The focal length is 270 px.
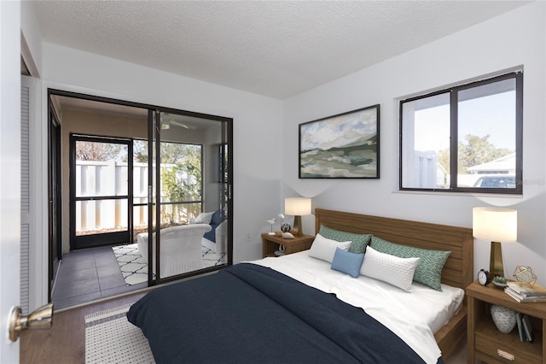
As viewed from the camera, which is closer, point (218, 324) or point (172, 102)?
point (218, 324)

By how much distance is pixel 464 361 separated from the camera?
2021mm

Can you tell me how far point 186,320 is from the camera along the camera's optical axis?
177 centimetres

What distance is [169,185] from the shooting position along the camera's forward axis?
3.53 metres

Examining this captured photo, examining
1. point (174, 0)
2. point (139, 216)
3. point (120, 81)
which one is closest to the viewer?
point (174, 0)

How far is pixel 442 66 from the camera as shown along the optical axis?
2.55 meters

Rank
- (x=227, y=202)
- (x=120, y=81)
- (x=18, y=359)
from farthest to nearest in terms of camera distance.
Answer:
(x=227, y=202)
(x=120, y=81)
(x=18, y=359)

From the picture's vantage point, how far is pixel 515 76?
220 cm

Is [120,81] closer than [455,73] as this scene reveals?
No

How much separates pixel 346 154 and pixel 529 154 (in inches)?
67.4

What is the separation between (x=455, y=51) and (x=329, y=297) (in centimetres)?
244

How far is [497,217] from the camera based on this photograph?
6.36 feet

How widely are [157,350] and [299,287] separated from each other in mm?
1026

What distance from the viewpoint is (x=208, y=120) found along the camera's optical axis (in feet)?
12.6

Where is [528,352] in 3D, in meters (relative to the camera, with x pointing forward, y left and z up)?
(1.72, -1.63, -1.09)

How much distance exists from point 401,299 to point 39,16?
374cm

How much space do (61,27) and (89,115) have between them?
124 inches

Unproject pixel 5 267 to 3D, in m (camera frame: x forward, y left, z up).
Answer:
(0.62, 0.61, -0.19)

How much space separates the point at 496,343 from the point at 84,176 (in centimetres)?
635

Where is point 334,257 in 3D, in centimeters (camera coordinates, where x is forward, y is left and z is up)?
(271, -62, -76)

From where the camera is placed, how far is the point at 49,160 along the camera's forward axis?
281 centimetres

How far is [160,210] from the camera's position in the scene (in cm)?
346

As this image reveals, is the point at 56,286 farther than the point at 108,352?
Yes
